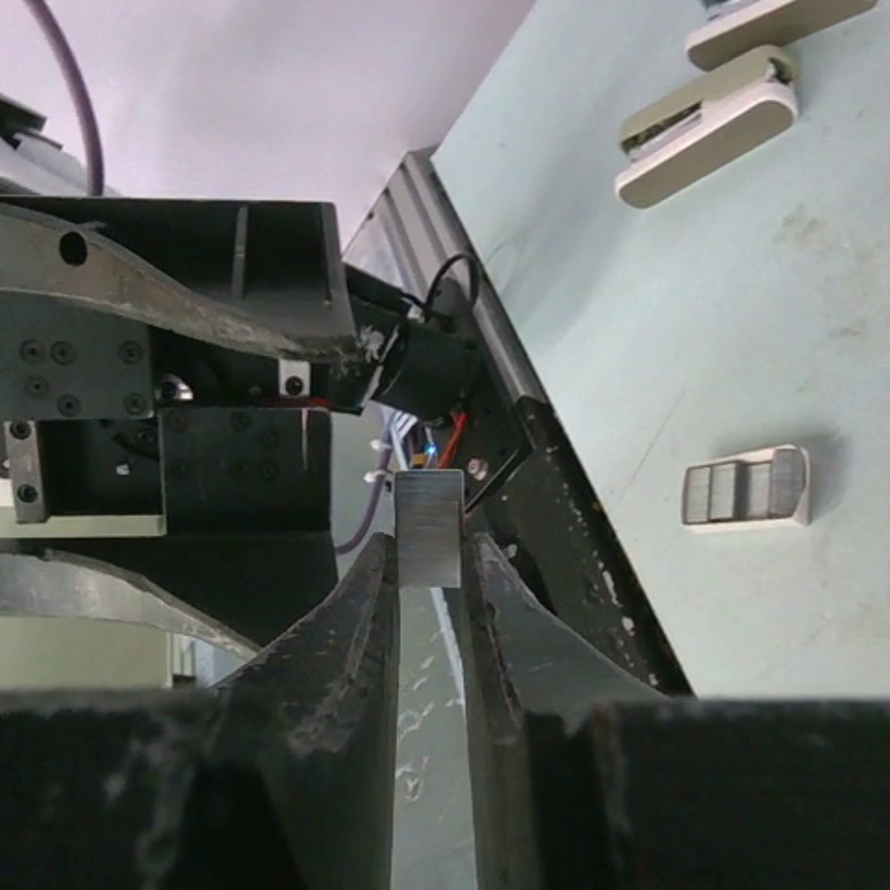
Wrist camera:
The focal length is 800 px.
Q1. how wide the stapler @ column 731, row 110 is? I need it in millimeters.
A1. 49 millimeters

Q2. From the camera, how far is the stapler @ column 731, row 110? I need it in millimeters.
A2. 398 millimeters

